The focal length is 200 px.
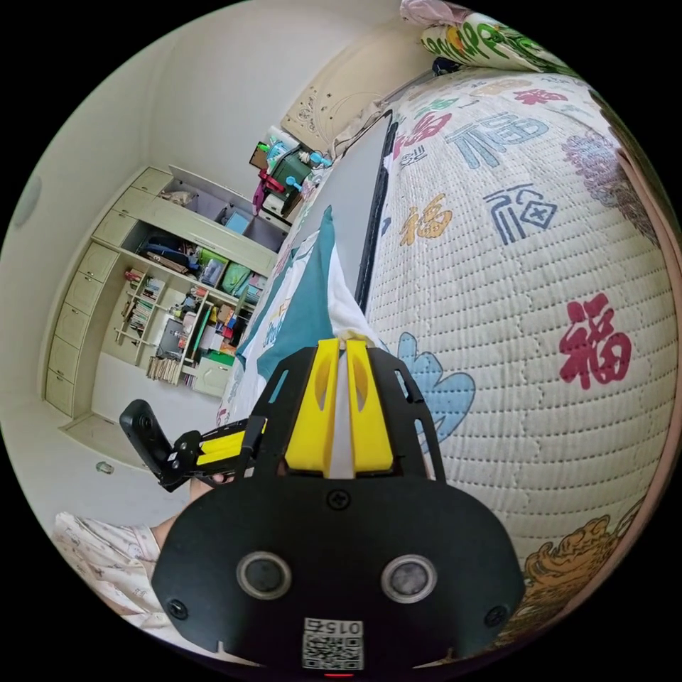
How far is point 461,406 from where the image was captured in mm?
161

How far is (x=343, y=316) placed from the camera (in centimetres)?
28.1

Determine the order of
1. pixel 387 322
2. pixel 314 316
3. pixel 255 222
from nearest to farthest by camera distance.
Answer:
pixel 387 322, pixel 314 316, pixel 255 222

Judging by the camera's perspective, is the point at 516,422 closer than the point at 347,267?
Yes

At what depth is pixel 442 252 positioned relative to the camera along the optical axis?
0.741 ft

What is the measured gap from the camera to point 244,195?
3149 millimetres

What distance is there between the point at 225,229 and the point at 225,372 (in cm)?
290.1

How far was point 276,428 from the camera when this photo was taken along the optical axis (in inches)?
2.75

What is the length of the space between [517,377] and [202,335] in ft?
13.96

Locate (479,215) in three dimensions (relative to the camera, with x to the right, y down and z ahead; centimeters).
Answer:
(18.0, -17.3, 19.0)

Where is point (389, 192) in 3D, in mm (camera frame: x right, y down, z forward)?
(109, -356, 369)

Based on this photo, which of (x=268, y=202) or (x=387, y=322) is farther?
(x=268, y=202)

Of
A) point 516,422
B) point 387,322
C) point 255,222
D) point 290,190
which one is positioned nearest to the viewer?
point 516,422

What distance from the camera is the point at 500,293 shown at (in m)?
0.16

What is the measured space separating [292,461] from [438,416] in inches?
6.34

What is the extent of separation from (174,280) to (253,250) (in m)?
1.74

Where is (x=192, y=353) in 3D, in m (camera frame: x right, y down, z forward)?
(-2.703, 0.077, 3.068)

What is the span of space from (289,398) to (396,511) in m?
0.06

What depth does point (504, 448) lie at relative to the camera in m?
0.12

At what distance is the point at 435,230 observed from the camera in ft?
0.80

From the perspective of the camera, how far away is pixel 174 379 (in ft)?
9.09

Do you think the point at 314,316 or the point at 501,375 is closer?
the point at 501,375

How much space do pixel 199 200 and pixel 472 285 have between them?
5560 mm
